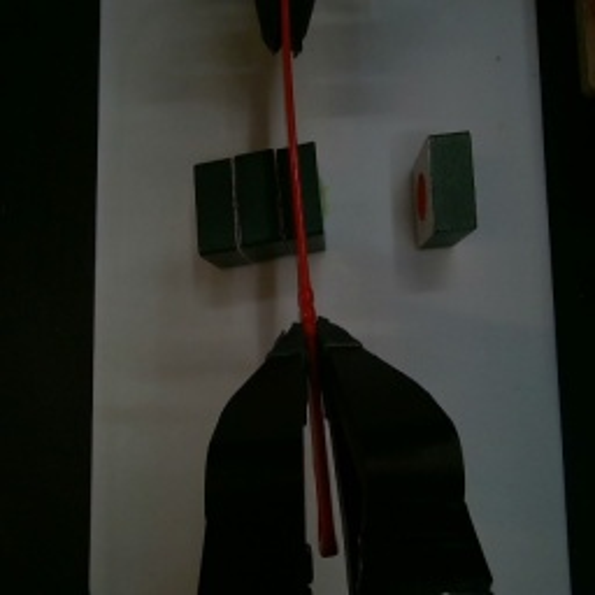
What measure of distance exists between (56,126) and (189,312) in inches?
4.36

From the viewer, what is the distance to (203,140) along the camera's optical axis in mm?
196

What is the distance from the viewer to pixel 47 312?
19.8 cm

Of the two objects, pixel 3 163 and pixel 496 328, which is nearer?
pixel 496 328

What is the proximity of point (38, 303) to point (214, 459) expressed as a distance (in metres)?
0.18

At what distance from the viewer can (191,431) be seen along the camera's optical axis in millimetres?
190

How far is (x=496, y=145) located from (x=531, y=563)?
155 mm

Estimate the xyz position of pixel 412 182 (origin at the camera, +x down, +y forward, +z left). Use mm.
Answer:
(-44, 186, -58)

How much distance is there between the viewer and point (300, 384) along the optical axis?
0.309 ft

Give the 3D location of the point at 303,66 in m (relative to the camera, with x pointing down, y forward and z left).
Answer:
(-0.093, 0.193, -0.002)

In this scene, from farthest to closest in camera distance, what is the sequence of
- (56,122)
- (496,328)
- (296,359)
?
(56,122) → (496,328) → (296,359)

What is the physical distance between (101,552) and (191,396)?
0.08 m

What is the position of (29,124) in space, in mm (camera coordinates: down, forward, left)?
(-74, 204, 153)

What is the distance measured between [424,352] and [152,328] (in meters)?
0.14

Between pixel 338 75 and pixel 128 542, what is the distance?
21.5cm

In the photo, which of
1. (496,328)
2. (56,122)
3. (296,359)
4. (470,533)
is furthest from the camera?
(56,122)

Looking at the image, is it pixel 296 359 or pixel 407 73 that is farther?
pixel 407 73

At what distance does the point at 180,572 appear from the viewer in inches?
7.37

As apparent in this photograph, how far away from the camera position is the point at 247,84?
195mm

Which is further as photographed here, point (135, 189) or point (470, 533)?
point (135, 189)

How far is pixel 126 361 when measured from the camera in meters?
0.19

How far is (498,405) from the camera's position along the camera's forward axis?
7.03 inches

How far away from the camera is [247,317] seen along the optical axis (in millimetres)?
190
